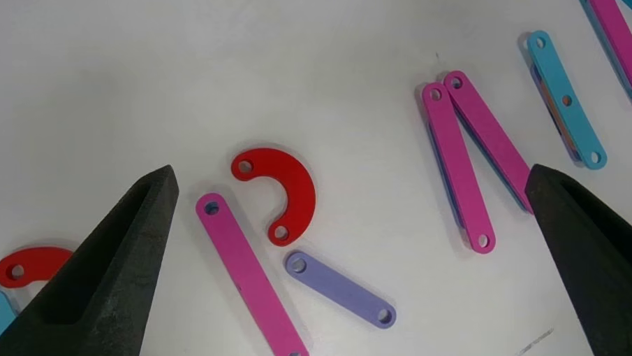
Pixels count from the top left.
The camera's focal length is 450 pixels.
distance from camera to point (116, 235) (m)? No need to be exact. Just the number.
0.10
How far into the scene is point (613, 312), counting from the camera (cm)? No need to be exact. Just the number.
9
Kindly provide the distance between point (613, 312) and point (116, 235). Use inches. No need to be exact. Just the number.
4
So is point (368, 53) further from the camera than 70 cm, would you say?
no
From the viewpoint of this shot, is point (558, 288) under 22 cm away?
no
